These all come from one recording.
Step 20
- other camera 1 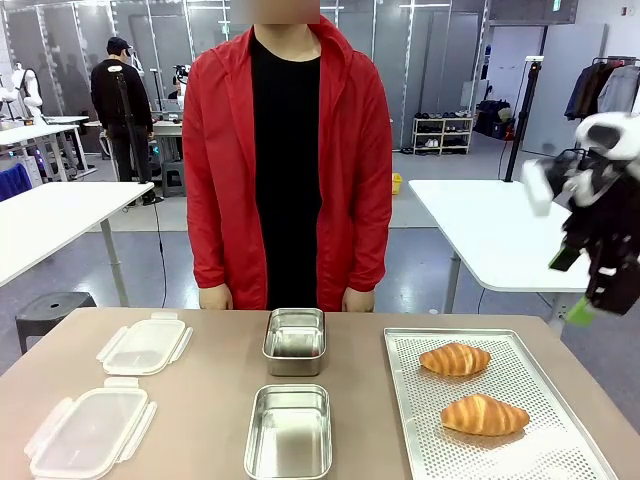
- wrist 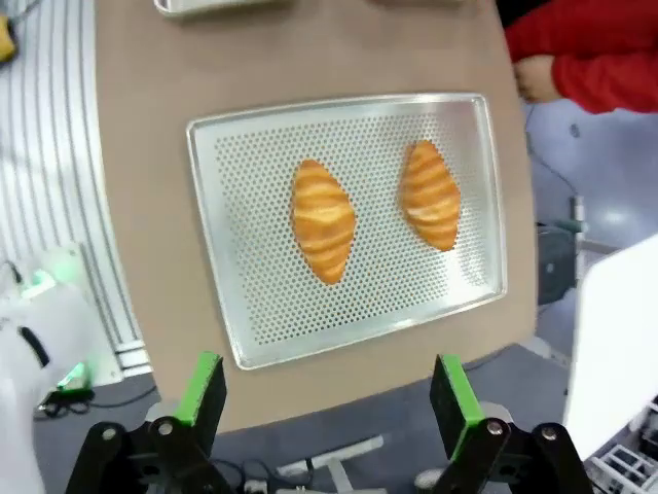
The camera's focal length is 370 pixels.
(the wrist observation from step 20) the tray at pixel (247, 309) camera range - 0.445 m
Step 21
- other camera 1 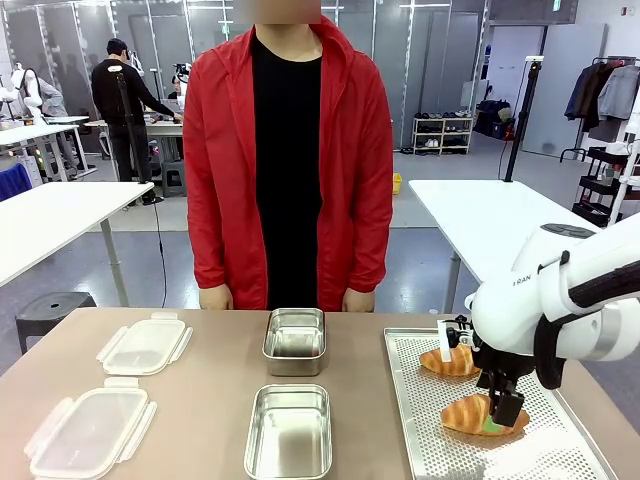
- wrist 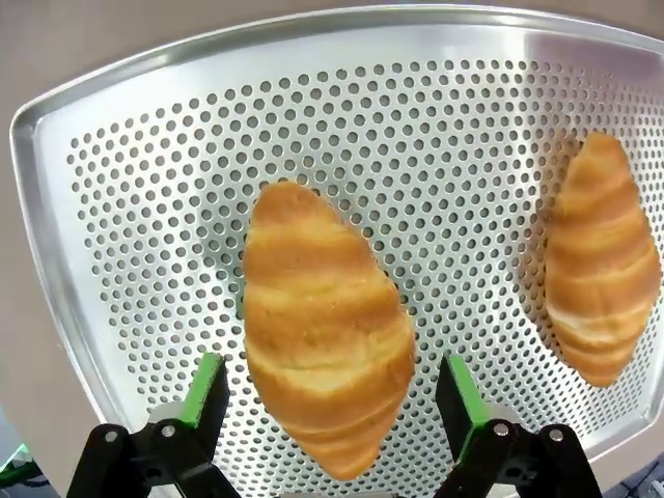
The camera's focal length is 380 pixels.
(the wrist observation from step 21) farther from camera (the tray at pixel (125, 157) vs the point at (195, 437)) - the tray at pixel (125, 157)
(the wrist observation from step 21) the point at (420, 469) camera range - 0.206 m
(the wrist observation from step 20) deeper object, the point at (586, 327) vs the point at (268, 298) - the point at (586, 327)
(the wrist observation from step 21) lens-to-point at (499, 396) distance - 0.197 m
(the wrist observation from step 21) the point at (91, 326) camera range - 0.168 m
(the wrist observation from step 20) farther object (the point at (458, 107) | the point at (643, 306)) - the point at (643, 306)
